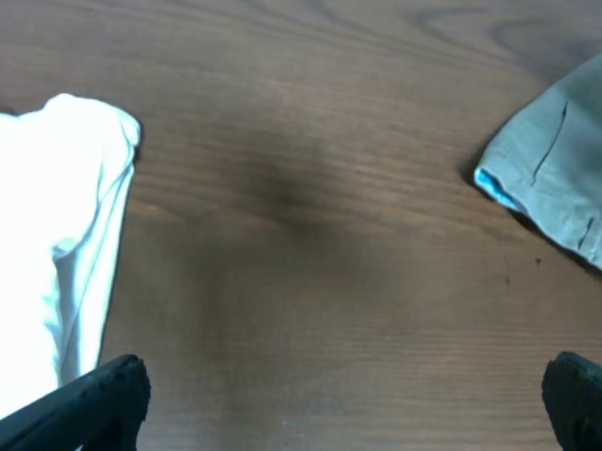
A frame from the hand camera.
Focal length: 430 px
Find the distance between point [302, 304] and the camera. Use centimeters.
30.5 cm
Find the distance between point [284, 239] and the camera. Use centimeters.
32.2 cm
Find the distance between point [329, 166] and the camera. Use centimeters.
35.2 cm
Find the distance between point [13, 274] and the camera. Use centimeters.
25.2 cm
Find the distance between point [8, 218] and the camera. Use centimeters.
26.8 cm
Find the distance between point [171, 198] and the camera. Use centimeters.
32.5 cm
